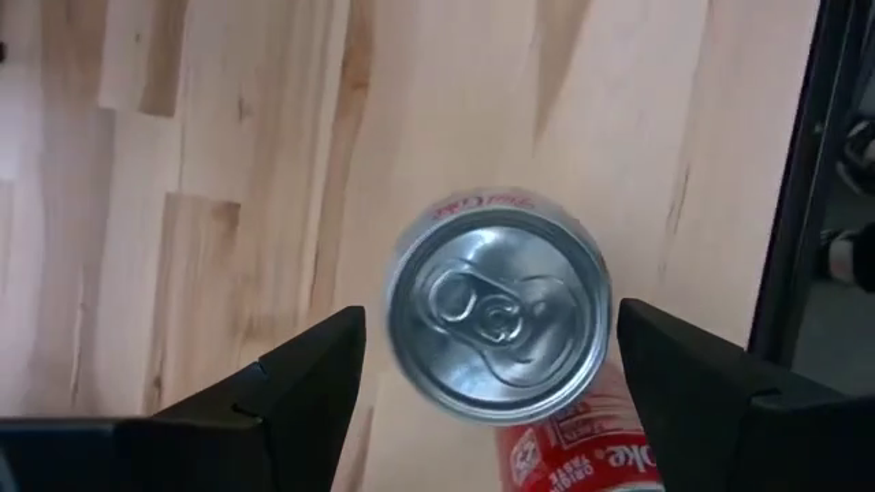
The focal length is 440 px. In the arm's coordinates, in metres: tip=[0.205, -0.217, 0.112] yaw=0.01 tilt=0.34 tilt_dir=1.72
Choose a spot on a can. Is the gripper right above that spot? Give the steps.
Can: at (499, 289)
Where the gripper would land: (481, 325)
Offset right in the image ≈ 0.005 m
Offset up in the image ≈ 0.009 m
Image right, in the arm's axes = (cos(yaw), sin(yaw)) = (cos(0.01), sin(0.01)) = (1.000, 0.010)
Image up, in the arm's axes = (-sin(yaw), cos(yaw)) = (-0.010, 1.000)
Move = offset right · image right + offset up · image up = 0.005 · (1.000, 0.010) + 0.009 · (-0.010, 1.000) = (0.005, 0.009) m
Goal = tip + move = (0.205, -0.217) + (0.005, 0.009) = (0.210, -0.208) m
Distance to move = √(0.005² + 0.009²) = 0.010 m
Lined up (within 0.02 m)? 0.010 < 0.02, so yes
